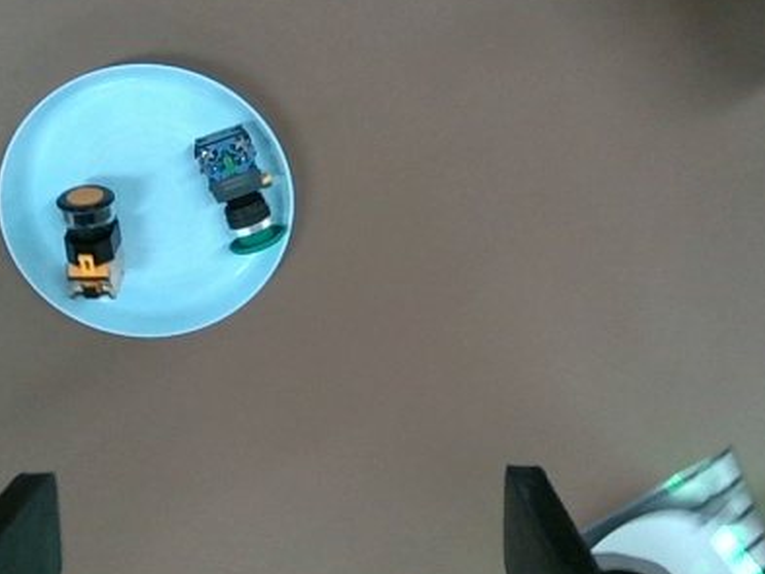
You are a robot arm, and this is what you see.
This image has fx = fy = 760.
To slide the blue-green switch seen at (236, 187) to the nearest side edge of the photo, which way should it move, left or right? left
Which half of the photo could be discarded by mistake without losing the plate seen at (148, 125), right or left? right
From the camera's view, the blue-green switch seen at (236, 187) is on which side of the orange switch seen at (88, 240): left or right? right
